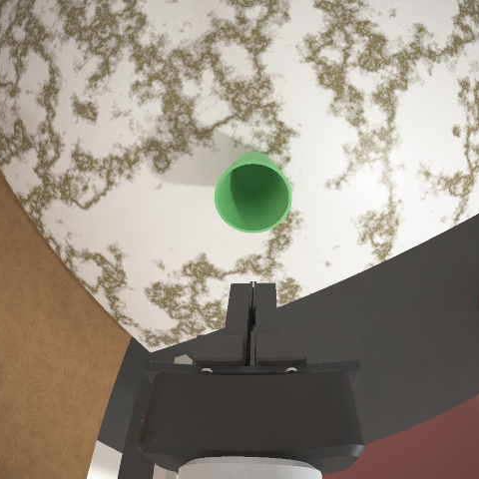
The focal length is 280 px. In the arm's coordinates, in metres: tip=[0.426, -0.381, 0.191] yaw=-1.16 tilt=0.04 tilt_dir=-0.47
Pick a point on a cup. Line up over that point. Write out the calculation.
Cup: pixel (252, 194)
Going straight down, the gripper lands at: (255, 177)
Offset right in the picture ~ -0.004 m
Offset up in the picture ~ -0.018 m
Picture right, in the arm's axes = (cos(yaw), sin(yaw)) = (cos(-1.16), sin(-1.16)) = (0.399, -0.917)
Picture up, in the arm's axes = (-sin(yaw), cos(yaw)) = (0.917, 0.399)
Move = offset right * picture right + offset up * picture up = -0.004 * (0.399, -0.917) + (-0.018) * (0.917, 0.399) = (-0.018, -0.004) m
Target = tip + move = (0.426, -0.381) + (-0.018, -0.004) = (0.408, -0.385) m
Distance to move = sqrt((-0.018)**2 + (-0.004)**2) = 0.018 m
Lined up already (within 0.02 m)? 0.018 < 0.02, so yes
